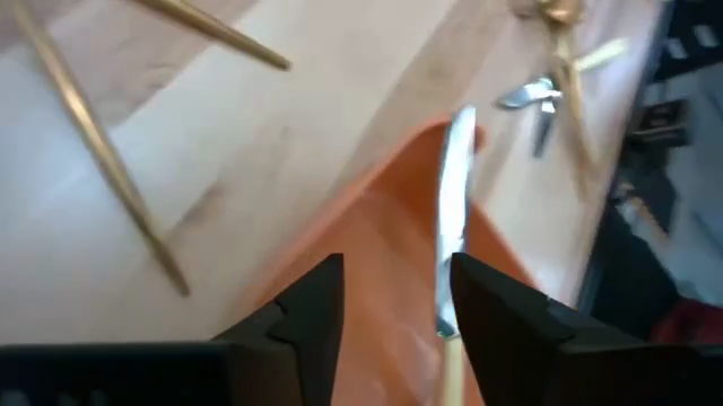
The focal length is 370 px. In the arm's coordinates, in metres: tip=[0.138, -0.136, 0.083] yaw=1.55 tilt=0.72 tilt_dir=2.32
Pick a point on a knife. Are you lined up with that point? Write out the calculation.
Knife: at (453, 226)
Going straight down, the gripper lands at: (291, 263)
Error right in the picture ≈ 0.016 m
Error up in the picture ≈ 0.013 m
Picture right, in the arm's axes = (cos(yaw), sin(yaw)) = (cos(1.55), sin(1.55)) = (0.021, 1.000)
Picture up, in the arm's axes = (-sin(yaw), cos(yaw)) = (-1.000, 0.021)
Move = error right · picture right + error up · picture up = 0.016 · (0.021, 1.000) + 0.013 · (-1.000, 0.021) = (-0.013, 0.016) m
New position = tip + move = (0.138, -0.136) + (-0.013, 0.016) = (0.125, -0.120) m
Length of the move = √((-0.013)² + 0.016²) = 0.021 m
Lined up (within 0.02 m)? 0.021 ≥ 0.02, so no
